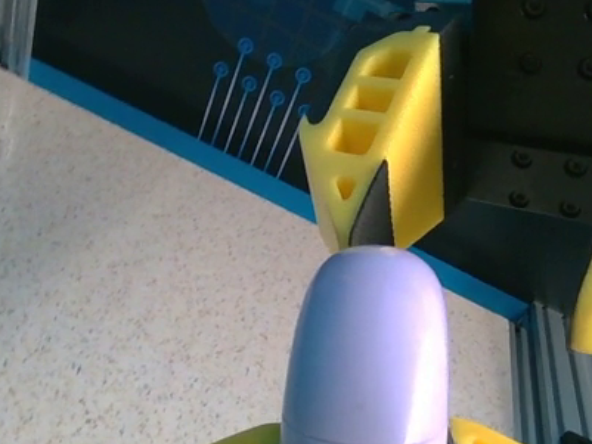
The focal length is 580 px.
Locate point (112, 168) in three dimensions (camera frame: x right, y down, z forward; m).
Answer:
(-0.188, -0.055, 0.620)

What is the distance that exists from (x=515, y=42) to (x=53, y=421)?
360mm

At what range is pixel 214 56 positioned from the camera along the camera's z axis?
2.270 feet

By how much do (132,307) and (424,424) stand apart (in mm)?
445

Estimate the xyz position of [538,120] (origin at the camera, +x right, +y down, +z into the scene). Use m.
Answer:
(0.070, -0.030, 0.161)

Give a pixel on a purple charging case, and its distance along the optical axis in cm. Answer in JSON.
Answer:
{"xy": [368, 381], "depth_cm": 6.2}

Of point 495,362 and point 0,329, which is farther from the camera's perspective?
point 495,362

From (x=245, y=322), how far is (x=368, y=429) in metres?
0.457

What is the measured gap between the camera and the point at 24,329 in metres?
0.429

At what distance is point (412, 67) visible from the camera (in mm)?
138

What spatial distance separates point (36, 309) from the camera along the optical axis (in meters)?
0.446

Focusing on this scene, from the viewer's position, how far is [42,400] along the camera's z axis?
39.0cm

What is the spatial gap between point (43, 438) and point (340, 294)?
14.31 inches

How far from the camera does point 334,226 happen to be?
0.123 m

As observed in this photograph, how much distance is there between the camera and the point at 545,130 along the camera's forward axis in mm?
162

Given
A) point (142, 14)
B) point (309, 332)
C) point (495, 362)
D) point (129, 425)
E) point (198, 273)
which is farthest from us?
point (142, 14)

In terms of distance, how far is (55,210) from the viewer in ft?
1.769

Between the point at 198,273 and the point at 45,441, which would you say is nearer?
the point at 45,441

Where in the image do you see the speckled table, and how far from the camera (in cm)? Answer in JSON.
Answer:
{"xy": [73, 278], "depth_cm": 48.3}
